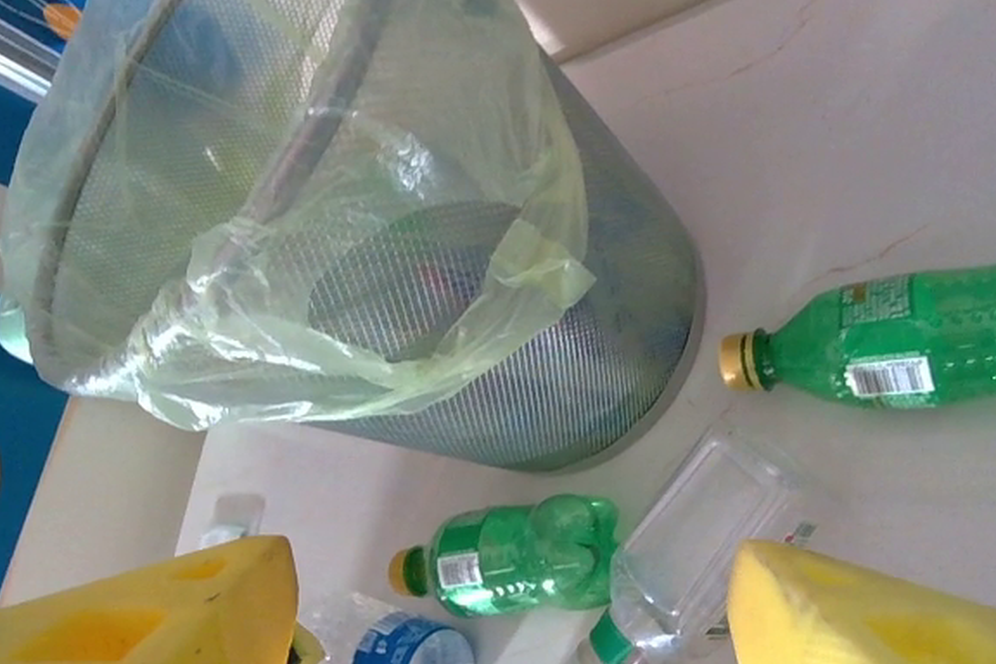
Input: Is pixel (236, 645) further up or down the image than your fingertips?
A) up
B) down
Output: B
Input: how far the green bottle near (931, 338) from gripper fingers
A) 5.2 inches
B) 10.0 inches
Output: B
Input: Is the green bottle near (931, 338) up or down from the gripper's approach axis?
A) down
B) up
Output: A
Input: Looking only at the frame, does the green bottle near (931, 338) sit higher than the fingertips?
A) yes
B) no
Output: A
